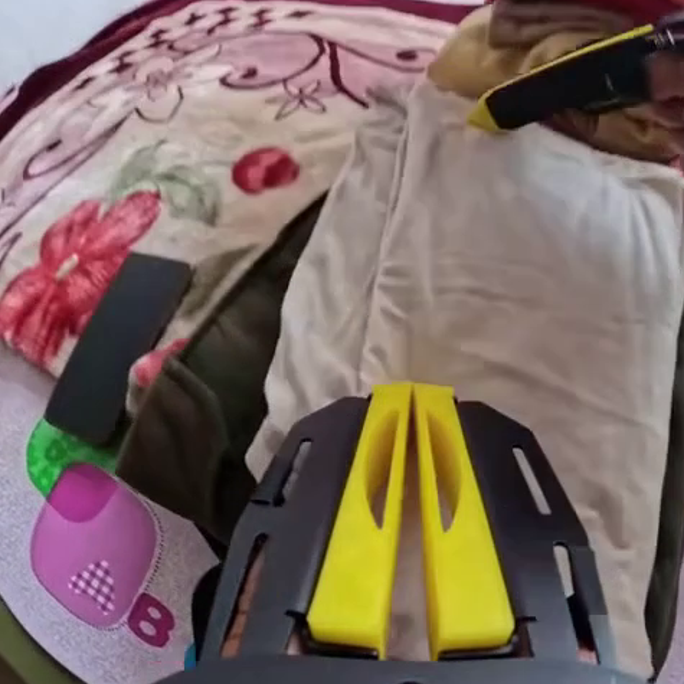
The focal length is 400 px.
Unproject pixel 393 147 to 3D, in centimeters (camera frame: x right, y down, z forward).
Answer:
(2.3, -9.6, 18.6)

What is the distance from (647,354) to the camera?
0.133 metres

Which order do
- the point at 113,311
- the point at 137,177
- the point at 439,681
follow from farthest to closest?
1. the point at 137,177
2. the point at 113,311
3. the point at 439,681

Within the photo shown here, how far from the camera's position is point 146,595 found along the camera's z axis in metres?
0.203

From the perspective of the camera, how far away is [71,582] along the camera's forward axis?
203 millimetres

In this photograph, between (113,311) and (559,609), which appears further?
(113,311)

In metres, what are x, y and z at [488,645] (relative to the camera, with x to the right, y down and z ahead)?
(0.023, 0.050, 0.052)

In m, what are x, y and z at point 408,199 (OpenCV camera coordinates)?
(0.027, -0.061, 0.167)

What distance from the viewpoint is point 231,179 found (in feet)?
1.125

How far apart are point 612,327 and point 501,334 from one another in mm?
48

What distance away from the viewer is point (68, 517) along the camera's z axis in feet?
0.741

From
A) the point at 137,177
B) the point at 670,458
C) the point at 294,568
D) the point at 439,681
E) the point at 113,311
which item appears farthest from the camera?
the point at 137,177

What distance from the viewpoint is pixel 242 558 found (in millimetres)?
71

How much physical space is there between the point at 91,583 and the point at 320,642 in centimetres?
23.9

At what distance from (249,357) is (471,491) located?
0.114 meters

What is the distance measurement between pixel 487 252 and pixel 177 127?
0.399 m

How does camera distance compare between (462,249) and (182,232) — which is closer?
(462,249)

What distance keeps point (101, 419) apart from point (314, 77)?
1.412 feet

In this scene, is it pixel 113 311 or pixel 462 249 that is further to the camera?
pixel 113 311

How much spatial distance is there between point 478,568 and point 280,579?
0.037m

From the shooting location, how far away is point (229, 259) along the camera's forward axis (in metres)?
0.293

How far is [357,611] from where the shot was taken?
0.193ft

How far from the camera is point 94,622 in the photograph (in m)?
0.191
